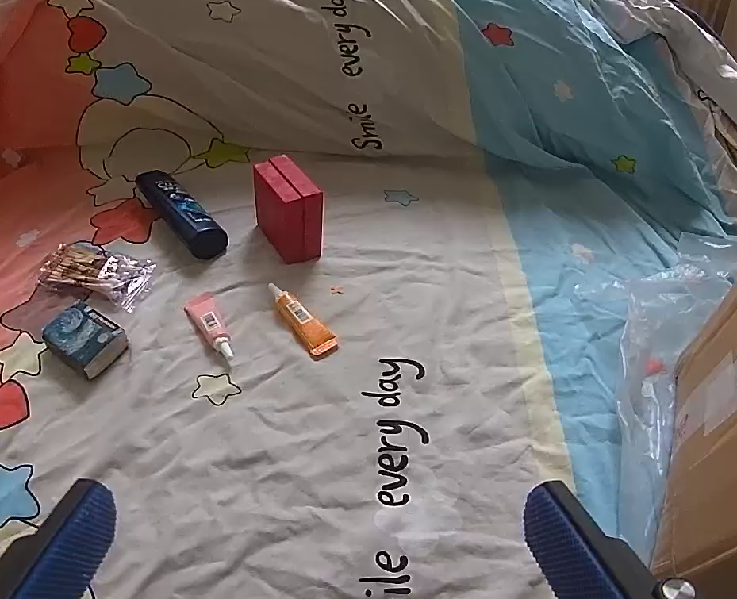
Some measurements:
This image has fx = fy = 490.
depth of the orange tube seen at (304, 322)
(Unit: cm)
36.7 centimetres
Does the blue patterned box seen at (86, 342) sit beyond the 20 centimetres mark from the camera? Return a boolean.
true
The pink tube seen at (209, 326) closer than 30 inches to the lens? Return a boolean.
true
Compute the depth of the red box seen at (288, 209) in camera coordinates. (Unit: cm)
38.0 centimetres
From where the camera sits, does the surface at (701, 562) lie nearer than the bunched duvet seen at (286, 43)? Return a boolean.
true
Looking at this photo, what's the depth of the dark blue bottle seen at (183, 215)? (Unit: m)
0.412 metres
